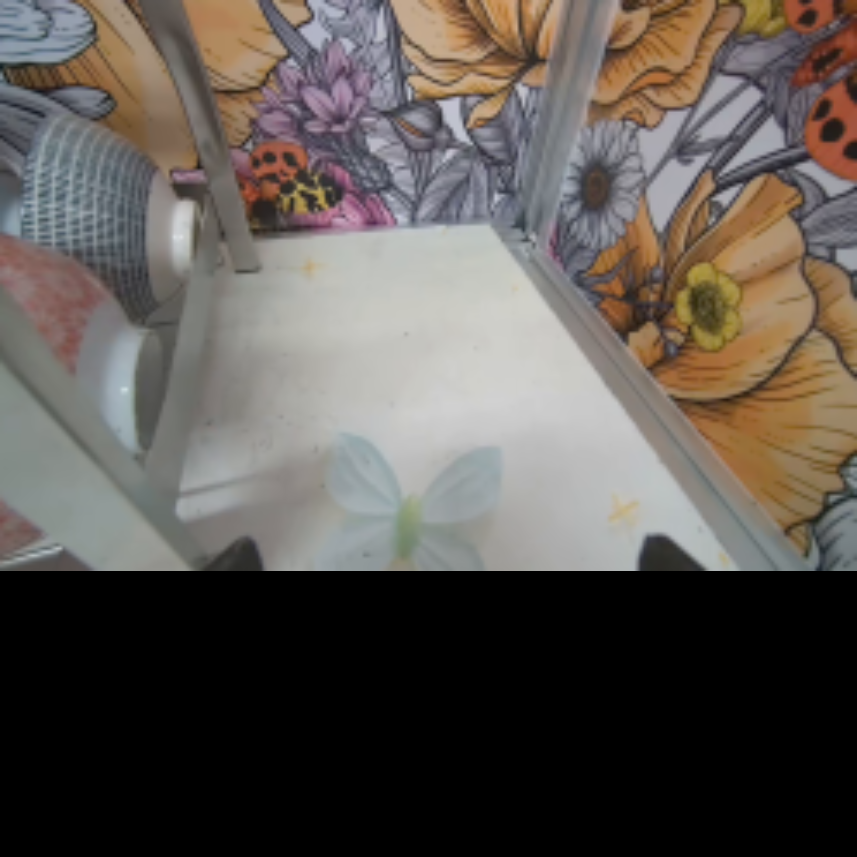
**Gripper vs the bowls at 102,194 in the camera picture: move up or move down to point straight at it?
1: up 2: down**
1

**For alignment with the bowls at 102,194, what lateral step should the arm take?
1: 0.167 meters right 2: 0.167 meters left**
2

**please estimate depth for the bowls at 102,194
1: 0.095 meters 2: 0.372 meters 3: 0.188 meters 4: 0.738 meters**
3

